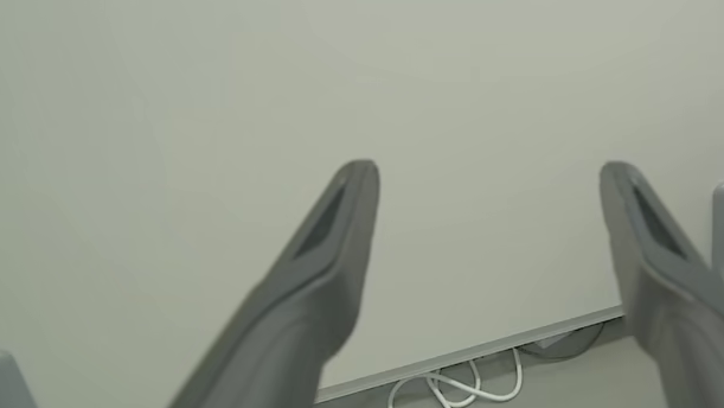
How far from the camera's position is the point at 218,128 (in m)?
0.697

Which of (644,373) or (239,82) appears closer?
(239,82)

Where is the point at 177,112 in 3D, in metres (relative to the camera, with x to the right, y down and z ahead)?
(-0.197, -0.102, 0.688)

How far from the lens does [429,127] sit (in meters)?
0.710

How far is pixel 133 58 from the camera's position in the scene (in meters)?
0.663

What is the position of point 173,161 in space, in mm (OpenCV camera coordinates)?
(-204, -49, 710)

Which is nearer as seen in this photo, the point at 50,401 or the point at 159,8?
the point at 159,8

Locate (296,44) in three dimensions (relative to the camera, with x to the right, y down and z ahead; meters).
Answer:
(-0.071, -0.178, 0.664)

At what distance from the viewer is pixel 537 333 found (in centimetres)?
84.0

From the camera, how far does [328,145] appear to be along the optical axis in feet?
2.334

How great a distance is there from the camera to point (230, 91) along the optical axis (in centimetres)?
68.2

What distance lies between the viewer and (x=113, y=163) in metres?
0.707

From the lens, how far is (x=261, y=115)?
27.33 inches

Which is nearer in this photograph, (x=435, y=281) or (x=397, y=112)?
(x=397, y=112)

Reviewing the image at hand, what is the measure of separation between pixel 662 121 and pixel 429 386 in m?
0.523

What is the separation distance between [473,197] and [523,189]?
6.9cm

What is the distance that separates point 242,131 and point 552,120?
0.376 meters

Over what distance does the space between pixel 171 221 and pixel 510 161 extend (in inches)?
16.05

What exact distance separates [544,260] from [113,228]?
533 mm

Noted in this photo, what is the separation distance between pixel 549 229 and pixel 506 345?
189 millimetres

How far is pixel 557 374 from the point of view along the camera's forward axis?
2.824 ft
